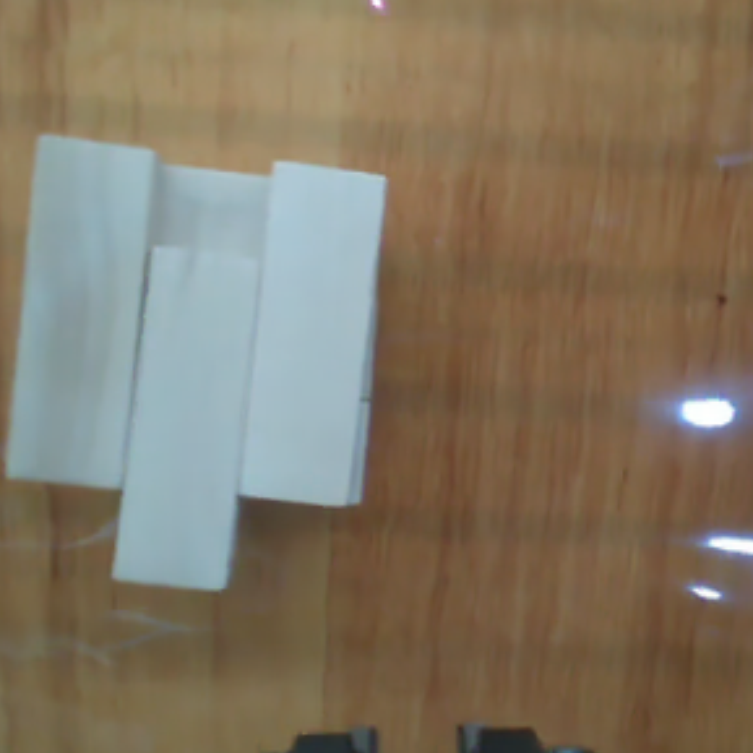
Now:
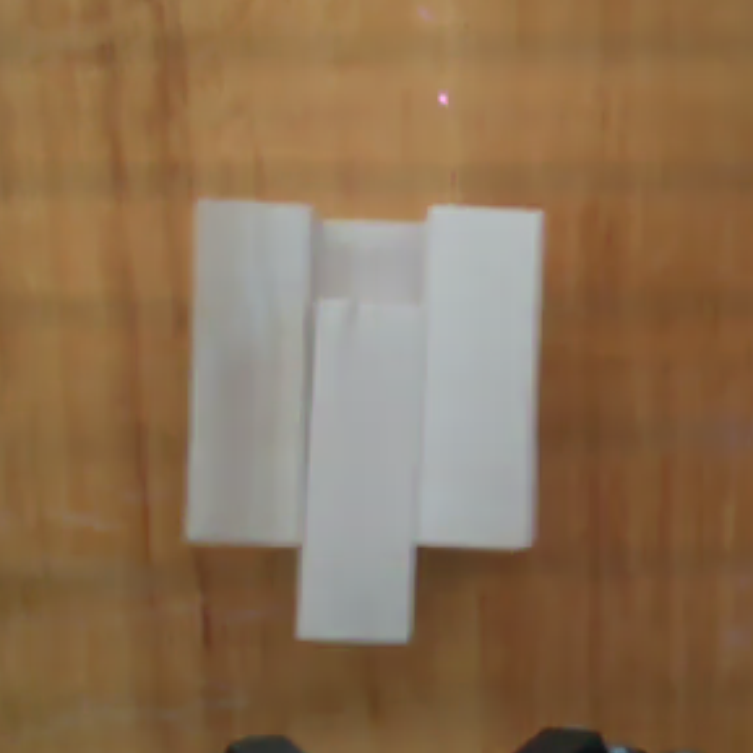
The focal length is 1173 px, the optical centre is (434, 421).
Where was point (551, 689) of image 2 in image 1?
[393, 642]
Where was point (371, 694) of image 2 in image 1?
[216, 637]
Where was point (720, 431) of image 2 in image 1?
[575, 403]
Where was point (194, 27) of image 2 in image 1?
out of view
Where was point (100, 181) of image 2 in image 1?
out of view
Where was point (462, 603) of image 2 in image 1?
[314, 555]
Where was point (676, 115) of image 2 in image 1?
[557, 89]
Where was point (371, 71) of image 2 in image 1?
[255, 18]
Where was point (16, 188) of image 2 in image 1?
out of view
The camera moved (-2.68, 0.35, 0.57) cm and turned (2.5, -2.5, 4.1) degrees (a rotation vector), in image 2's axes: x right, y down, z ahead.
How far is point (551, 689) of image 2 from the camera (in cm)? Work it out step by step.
Same point in image 1: (393, 642)
Lens distortion: small
Corrected for the turn = (393, 642) rotated by (-2.5, 2.5, -4.1) degrees = (462, 696)
Disparity in x = 462 − 551 = -89 px
Pixels from centre = 462 − 434 = 28 px
Depth = (focal length × move right − pixels from centre × move ahead) ÷ disparity = (1173 × (-2.68) − 28 × 0.57) ÷ (-89) = (-3143.64 − 15.96) ÷ (-89) = -3159.6 ÷ (-89) = 35.5 cm
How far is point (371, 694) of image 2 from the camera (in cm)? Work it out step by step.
Same point in image 1: (216, 637)
Lens distortion: small
Corrected for the turn = (216, 637) rotated by (-2.5, 2.5, -4.1) degrees = (285, 702)
Disparity in x = 285 − 371 = -86 px
Pixels from centre = 285 − 434 = -149 px
Depth = (focal length × move right − pixels from centre × move ahead) ÷ disparity = (1173 × (-2.68) − (-149) × 0.57) ÷ (-86) = (-3143.64 − (-84.93)) ÷ (-86) = -3058.71 ÷ (-86) = 35.6 cm
